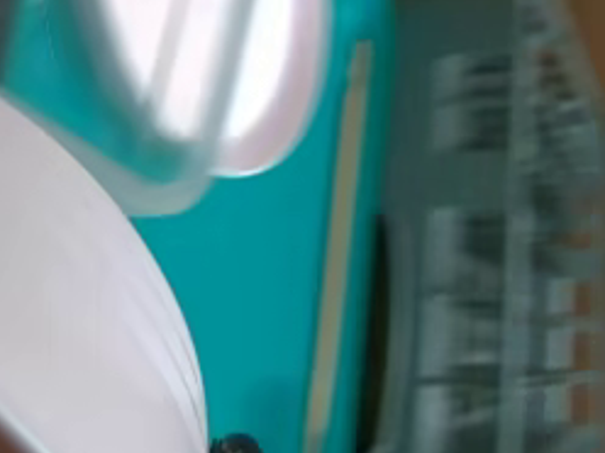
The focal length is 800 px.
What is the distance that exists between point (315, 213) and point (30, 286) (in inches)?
14.74

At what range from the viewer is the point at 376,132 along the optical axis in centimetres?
50.3

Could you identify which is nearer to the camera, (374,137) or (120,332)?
(120,332)

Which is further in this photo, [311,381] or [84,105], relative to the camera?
[311,381]

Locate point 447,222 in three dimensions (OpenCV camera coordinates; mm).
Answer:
(85, -3, 490)

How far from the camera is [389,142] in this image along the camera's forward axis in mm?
510

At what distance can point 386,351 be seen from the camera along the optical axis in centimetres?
49.1

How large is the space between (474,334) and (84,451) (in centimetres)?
42.9

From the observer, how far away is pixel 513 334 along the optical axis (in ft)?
1.543

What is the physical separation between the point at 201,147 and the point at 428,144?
0.683 feet

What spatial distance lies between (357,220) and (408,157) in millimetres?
55

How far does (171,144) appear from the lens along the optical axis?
1.029ft

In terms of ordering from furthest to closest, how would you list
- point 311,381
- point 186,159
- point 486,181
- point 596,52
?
point 596,52 → point 486,181 → point 311,381 → point 186,159

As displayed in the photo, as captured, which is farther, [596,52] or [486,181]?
[596,52]

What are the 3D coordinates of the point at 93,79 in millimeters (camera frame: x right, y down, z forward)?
(-74, -52, 272)

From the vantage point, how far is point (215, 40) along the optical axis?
34.8 cm

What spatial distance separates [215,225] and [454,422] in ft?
0.676

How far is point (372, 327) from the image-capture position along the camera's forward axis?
1.622ft

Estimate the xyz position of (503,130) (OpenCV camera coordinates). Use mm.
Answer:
(117, -58, 486)

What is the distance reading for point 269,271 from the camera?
39.9cm

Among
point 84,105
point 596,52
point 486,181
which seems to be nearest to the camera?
point 84,105

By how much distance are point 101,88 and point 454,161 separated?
0.890 feet

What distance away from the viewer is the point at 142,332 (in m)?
0.087
